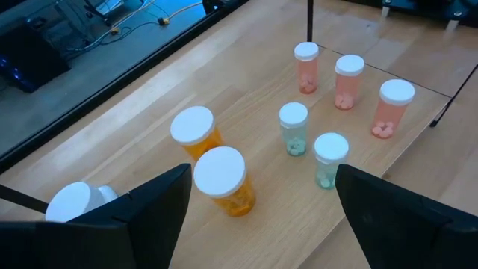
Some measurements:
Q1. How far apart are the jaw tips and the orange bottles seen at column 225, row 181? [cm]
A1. 8.8 centimeters

